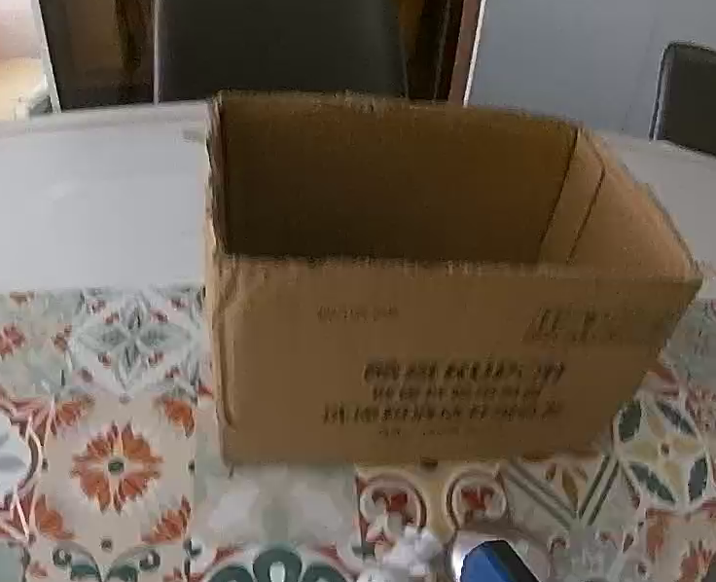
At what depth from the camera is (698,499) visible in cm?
35.2

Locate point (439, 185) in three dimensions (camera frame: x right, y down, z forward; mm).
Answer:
(53, -67, 377)

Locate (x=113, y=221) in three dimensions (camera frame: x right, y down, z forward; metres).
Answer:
(-0.202, -0.062, 0.470)

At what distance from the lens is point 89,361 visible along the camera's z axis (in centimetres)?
36.3

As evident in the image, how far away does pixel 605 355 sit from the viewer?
0.284m

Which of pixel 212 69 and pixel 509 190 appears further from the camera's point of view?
pixel 212 69

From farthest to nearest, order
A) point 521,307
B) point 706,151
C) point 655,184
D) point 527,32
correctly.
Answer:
point 527,32, point 706,151, point 655,184, point 521,307

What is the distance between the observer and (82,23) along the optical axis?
1.092m

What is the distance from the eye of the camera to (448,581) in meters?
0.291

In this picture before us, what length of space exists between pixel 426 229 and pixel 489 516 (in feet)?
0.612

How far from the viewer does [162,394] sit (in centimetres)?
35.3

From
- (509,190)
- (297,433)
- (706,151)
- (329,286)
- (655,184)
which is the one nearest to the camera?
(329,286)

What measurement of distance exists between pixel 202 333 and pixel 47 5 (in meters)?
0.993

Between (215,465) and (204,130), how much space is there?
15.04 inches

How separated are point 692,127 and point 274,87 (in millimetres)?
633

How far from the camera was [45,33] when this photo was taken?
102.1cm

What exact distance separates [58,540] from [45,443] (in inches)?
2.63

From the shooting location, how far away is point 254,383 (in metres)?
0.269

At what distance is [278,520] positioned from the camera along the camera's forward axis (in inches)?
12.00

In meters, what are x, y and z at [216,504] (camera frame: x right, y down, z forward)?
(-0.076, 0.117, 0.306)

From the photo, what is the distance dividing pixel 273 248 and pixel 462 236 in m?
0.129

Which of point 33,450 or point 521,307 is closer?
point 521,307

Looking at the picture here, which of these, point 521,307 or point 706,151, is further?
point 706,151
